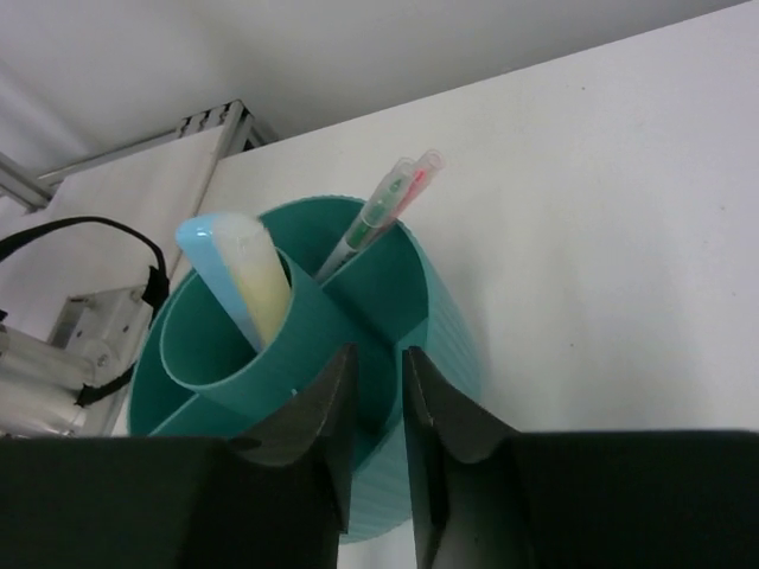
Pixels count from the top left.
Input: If something struck the blue marker seen at (204, 243) on its left as seen in the photo, would the blue marker seen at (204, 243) move toward the edge or the middle of the frame?
Output: the middle
Input: To push the yellow marker seen at (263, 283) away from the teal cup, which side of the yellow marker seen at (263, 283) does my hand go on, right or left, from the camera's view?
Output: right
Input: If the picture were mirrored horizontally, on which side of the teal cup would the yellow marker seen at (263, 283) show up, left or right?
Output: right
